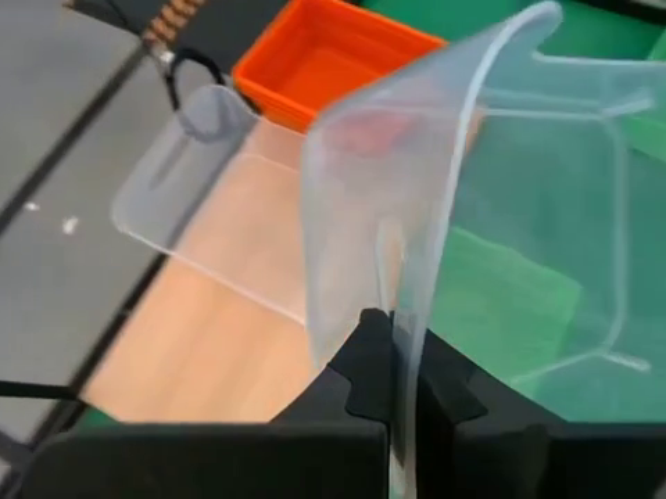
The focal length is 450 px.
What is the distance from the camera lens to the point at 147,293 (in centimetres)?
38.6

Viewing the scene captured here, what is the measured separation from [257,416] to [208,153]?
22.6 cm

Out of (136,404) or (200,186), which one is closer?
(136,404)

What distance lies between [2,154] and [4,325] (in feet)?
2.093

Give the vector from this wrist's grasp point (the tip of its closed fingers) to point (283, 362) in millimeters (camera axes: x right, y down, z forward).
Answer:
(-52, 67, 239)

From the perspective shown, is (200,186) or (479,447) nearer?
(479,447)

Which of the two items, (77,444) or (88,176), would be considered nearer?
(77,444)

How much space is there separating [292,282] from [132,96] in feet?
5.090

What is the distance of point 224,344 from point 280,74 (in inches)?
9.89

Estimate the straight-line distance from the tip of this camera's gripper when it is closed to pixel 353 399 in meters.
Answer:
0.047

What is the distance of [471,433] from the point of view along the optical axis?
0.053m

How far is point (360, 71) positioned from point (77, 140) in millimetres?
1498

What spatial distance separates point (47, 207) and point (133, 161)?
12.59 inches

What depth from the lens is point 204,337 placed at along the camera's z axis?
14.29 inches

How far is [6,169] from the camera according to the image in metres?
1.592

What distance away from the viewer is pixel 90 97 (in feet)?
5.443

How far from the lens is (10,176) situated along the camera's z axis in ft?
5.183

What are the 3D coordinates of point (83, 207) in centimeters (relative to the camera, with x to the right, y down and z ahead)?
(-81.8, -13.9, 149.6)

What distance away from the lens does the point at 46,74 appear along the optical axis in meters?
1.729

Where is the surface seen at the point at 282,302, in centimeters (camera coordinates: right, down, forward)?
(-4.1, 4.3, 36.6)

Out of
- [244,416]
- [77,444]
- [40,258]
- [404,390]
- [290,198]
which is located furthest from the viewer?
[40,258]

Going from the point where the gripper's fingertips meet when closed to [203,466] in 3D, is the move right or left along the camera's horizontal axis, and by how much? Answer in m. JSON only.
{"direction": "left", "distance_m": 0.024}

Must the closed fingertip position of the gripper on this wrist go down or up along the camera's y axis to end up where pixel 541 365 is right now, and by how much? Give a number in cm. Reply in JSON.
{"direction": "down", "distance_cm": 7.0}

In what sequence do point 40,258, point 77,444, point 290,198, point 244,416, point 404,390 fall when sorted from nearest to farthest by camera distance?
point 77,444 < point 404,390 < point 244,416 < point 290,198 < point 40,258

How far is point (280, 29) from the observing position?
0.407m

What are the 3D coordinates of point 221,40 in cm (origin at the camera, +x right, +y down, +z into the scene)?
(-40.8, -76.5, 165.8)

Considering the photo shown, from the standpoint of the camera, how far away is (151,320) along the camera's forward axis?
37.4 centimetres
